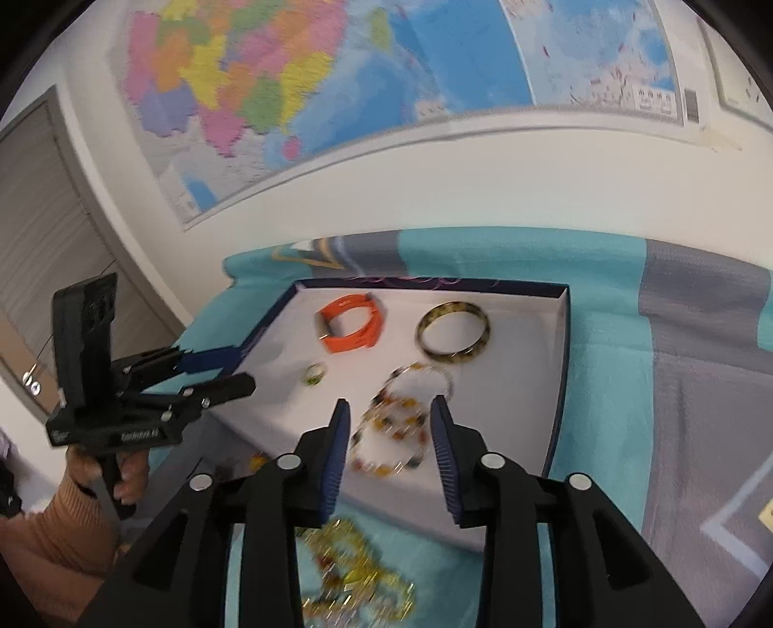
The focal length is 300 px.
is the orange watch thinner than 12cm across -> yes
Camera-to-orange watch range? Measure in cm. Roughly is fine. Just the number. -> 25
